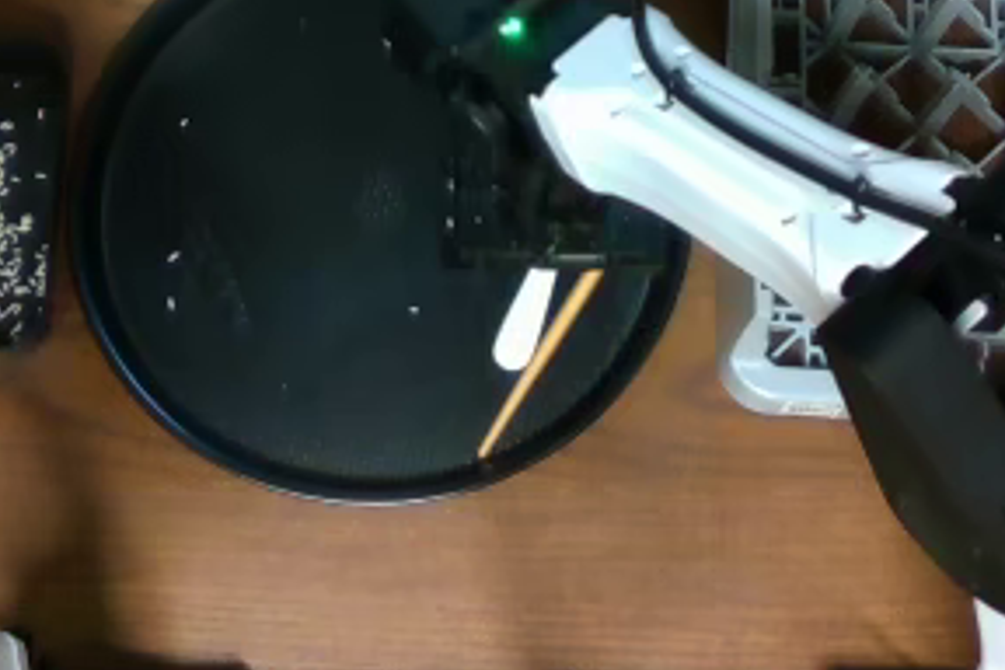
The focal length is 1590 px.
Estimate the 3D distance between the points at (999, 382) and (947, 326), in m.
0.059
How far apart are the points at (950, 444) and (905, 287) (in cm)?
4.8
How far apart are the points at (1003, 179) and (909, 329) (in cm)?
6.1
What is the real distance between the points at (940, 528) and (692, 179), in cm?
14.1
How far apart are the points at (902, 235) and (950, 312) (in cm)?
3.9
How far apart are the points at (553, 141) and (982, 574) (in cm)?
22.6
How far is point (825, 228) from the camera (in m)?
0.514
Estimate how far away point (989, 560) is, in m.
0.493
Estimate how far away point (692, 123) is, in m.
0.573
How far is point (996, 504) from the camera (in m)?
0.481
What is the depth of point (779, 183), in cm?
53.5
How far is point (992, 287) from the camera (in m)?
0.526
